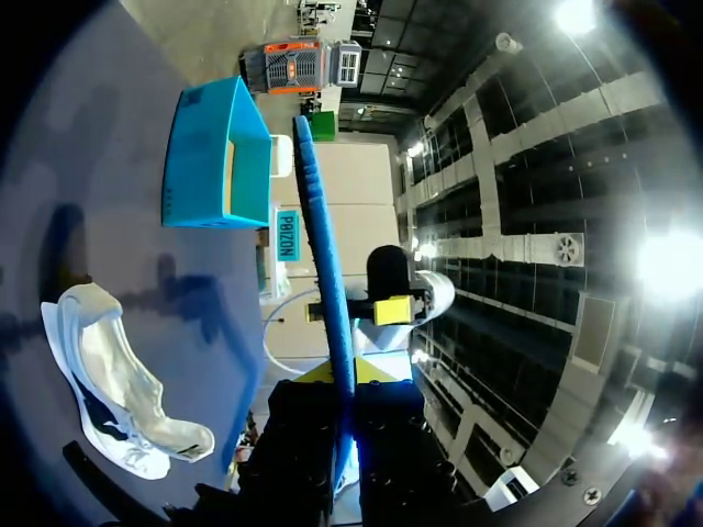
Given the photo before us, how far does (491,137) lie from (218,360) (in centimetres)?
572.7

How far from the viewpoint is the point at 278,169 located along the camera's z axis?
198.4 cm

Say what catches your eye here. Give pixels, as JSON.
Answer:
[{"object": "insole", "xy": [324, 251]}]

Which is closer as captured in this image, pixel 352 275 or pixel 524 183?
pixel 352 275

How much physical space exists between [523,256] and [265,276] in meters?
4.42

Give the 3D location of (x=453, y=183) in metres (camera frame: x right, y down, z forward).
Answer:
(2.701, -2.223, 5.354)

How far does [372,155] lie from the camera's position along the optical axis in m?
2.52

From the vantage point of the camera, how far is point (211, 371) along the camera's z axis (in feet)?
1.57

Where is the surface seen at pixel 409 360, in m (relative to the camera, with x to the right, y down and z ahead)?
(0.595, 0.916, 2.146)

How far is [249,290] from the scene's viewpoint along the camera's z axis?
2.941 feet

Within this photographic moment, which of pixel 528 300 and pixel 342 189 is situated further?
pixel 528 300

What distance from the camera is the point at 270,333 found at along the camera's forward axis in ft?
7.06

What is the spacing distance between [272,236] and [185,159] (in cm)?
142.6

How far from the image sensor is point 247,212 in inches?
26.83

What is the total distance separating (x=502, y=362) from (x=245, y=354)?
201.06 inches

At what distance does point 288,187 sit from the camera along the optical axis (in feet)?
7.77

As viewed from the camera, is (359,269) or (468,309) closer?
(359,269)

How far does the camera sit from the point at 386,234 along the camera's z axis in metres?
2.50
